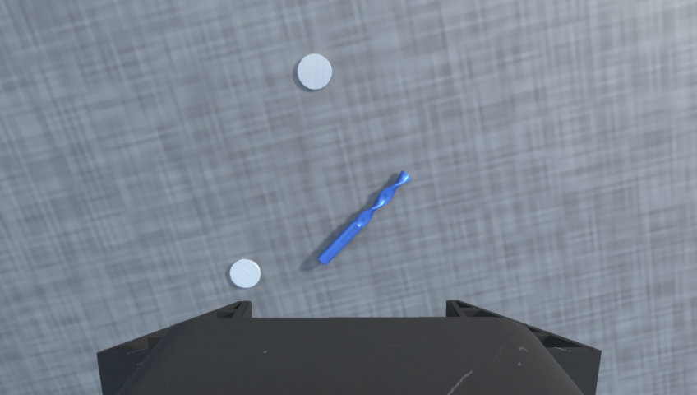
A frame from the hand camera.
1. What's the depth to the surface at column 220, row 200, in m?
0.289 meters
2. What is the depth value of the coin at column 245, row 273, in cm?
30.0 centimeters
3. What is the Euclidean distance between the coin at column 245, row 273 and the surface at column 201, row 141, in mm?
99 millimeters
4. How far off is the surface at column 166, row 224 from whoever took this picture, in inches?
11.5 inches
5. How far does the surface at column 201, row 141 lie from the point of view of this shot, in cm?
28.0 centimeters
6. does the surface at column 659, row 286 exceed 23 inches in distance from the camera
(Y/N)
N
